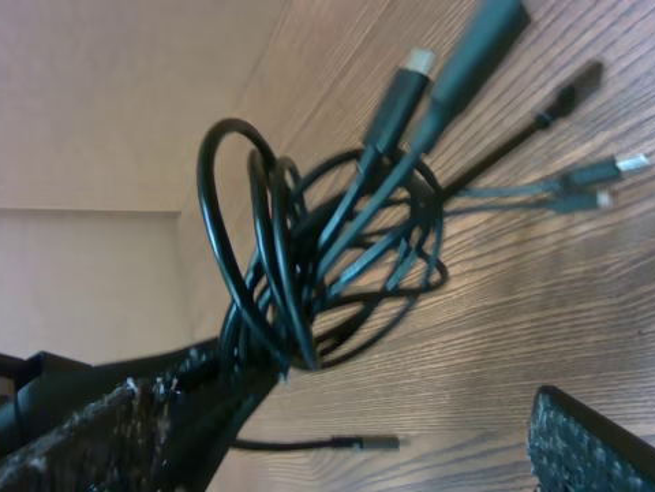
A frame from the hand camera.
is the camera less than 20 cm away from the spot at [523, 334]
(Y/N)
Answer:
N
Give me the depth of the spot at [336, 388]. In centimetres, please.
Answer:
52.8
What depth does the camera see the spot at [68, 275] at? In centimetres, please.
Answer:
103.1
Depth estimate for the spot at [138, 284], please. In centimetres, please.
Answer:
109.3
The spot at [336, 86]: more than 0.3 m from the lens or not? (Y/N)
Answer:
Y
